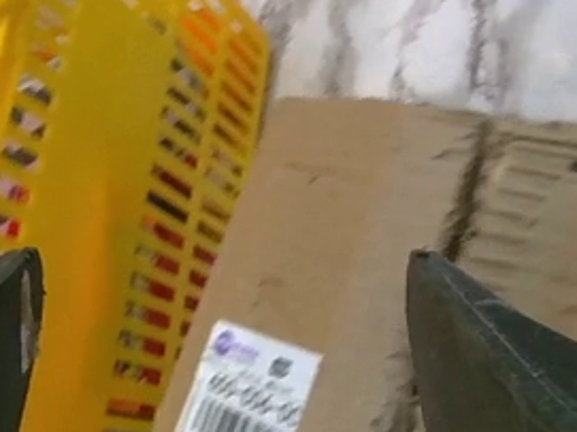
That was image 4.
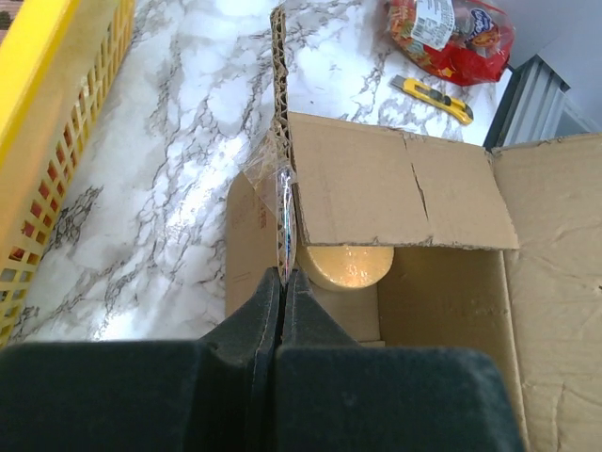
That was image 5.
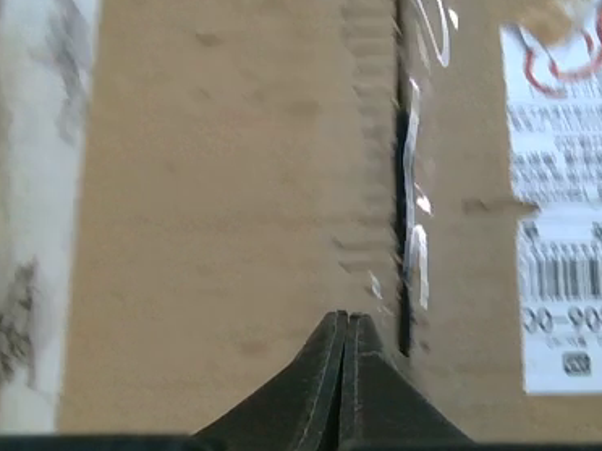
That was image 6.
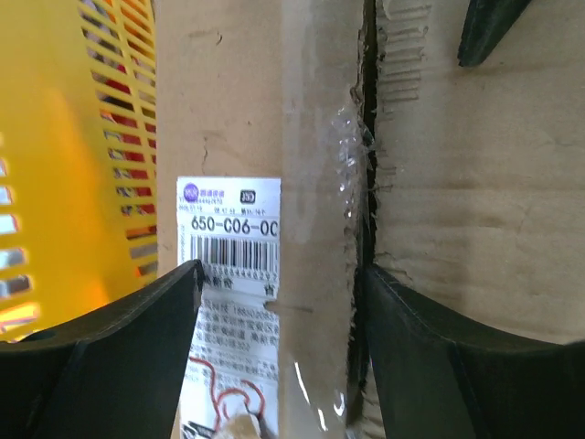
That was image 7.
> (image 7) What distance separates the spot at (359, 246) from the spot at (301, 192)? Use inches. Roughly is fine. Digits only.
1
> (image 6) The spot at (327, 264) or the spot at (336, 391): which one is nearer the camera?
spot at (336, 391)
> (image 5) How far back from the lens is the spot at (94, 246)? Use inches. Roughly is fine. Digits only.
14
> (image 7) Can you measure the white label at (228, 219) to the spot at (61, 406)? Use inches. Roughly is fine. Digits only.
3
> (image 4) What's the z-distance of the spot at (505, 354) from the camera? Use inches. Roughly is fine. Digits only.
4
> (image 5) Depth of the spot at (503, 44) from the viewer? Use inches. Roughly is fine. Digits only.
21
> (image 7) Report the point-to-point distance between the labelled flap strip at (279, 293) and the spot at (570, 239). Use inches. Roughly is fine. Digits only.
4
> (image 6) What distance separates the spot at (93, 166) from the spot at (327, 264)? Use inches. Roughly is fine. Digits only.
3
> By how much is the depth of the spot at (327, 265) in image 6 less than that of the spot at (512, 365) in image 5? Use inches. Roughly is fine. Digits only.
4
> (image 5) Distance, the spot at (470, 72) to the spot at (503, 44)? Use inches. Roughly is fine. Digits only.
2
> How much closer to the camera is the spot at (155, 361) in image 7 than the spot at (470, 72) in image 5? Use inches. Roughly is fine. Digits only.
18
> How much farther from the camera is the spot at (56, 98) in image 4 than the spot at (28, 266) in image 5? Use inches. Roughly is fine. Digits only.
3
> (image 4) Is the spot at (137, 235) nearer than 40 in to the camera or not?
Yes
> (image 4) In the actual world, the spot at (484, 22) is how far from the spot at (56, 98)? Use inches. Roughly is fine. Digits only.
10
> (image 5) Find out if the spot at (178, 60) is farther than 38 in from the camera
No
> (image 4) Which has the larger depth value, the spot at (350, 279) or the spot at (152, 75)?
spot at (152, 75)
